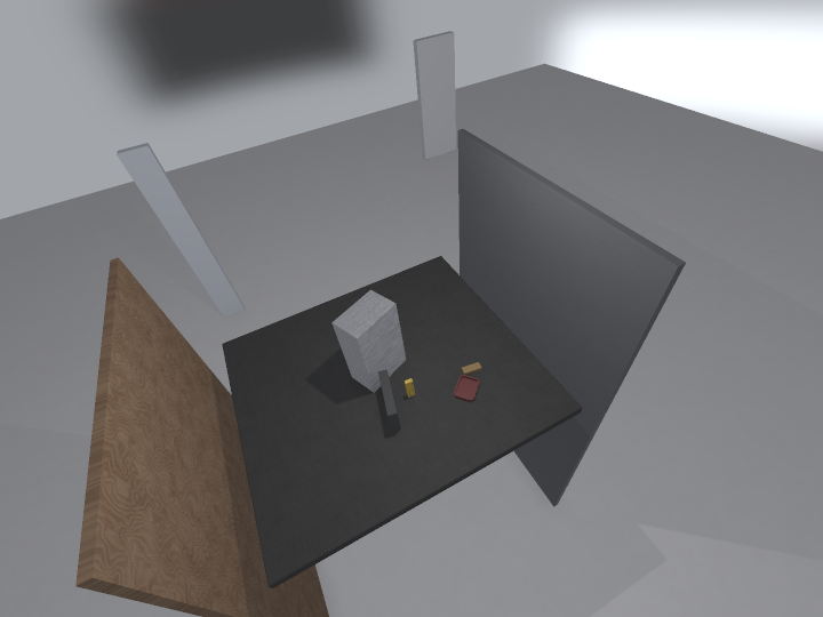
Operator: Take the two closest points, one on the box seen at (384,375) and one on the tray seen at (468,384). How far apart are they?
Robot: 164 mm.
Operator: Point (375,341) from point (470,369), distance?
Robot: 302 mm.
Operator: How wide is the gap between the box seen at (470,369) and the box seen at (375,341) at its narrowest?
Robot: 171 mm.
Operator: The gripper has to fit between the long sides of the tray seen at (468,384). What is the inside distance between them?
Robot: 50 mm.
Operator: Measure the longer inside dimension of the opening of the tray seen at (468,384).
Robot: 65 mm.
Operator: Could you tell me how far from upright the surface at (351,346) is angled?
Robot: 0 deg.
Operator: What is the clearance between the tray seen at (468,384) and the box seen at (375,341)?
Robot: 175 mm.
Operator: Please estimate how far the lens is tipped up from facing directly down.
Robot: 44 deg.
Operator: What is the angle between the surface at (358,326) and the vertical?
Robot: 89 deg.
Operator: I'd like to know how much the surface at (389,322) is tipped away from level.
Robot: 90 deg.
